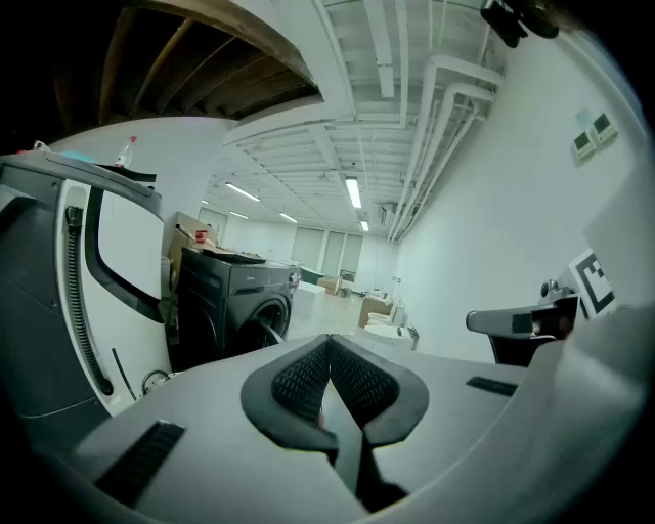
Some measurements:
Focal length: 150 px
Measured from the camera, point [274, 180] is 3.40 metres away.
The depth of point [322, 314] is 3.45 metres.
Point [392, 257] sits 5.38 metres from the camera.
